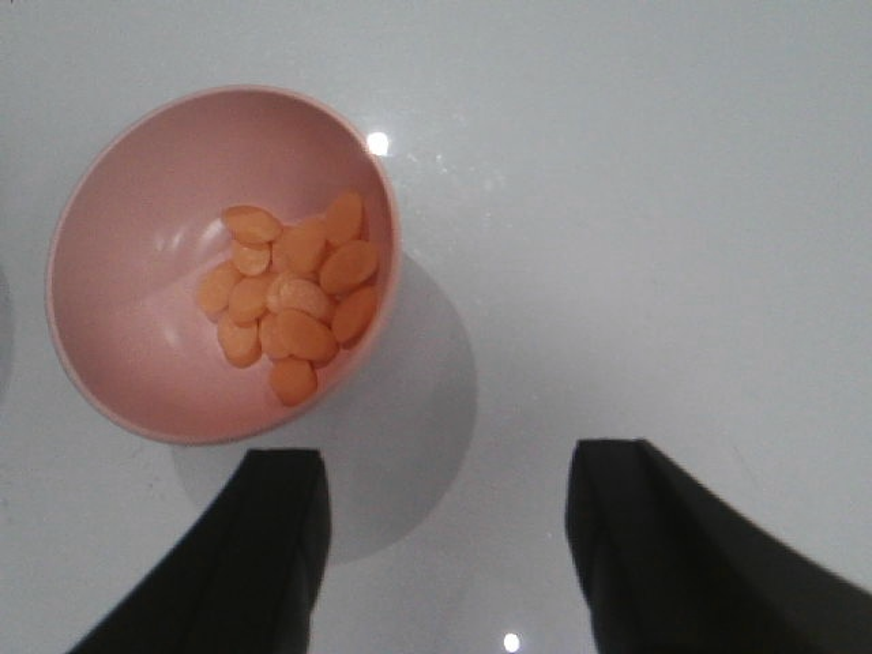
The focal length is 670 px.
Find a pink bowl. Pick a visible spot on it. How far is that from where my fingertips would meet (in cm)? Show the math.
Where the fingertips would meet: at (449, 495), depth ≈ 11.7 cm
Pink bowl: at (141, 232), depth ≈ 26.8 cm
Ahead = object depth - fingertip depth = 26.8 - 11.7 = 15.1 cm
Right of the fingertips ≈ -11.9 cm
Down from the fingertips ≈ -6.3 cm
Distance = sqrt(ahead^2 + right^2 + down^2) = sqrt(15.1^2 + (-11.9)^2 + (-6.3)^2) = 20.2 cm
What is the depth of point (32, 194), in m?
0.34
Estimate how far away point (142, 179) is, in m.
0.27
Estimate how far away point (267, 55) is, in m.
0.34
